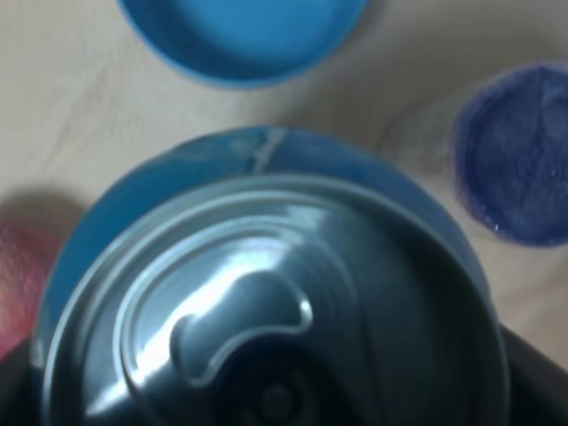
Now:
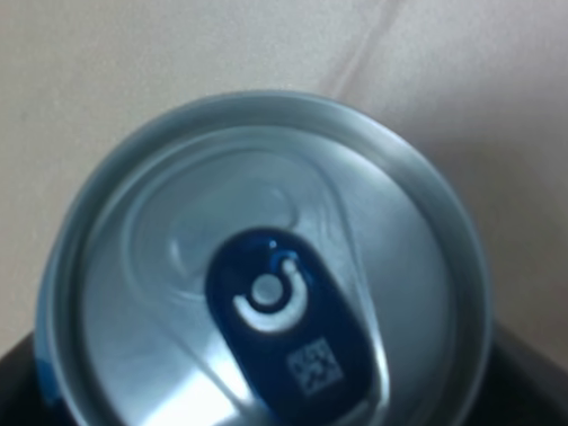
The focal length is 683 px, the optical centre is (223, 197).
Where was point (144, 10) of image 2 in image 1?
out of view
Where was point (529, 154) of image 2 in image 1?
out of view
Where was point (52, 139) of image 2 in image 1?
out of view
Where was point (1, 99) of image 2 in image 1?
out of view
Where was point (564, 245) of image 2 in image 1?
out of view
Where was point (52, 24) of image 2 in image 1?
out of view
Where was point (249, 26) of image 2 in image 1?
out of view
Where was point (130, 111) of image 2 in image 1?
out of view
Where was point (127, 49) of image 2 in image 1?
out of view
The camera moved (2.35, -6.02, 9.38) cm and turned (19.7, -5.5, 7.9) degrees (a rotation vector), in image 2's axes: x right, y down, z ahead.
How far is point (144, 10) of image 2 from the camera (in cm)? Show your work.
Match in image 1: out of view, so can't triangulate
Depth by eye ≈ 30.5 cm
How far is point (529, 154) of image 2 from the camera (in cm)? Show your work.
Match in image 1: out of view, so can't triangulate
Depth by eye ≈ 27.2 cm
